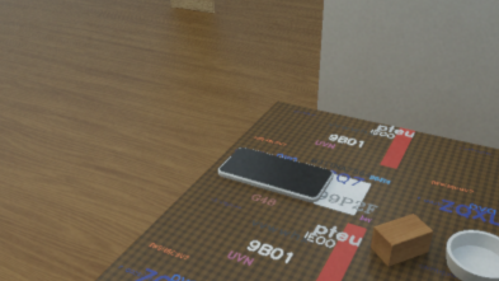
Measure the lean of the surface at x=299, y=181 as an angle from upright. Around 90°
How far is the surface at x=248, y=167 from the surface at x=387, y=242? Around 23.4 cm
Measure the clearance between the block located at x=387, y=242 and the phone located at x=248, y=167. Around 9.8 cm
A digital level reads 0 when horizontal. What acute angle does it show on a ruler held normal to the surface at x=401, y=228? Around 90°
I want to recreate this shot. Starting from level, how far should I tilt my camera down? Around 32°
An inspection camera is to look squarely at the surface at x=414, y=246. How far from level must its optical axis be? Around 0°
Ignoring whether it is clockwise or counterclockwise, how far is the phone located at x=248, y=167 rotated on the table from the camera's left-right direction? Around 28°
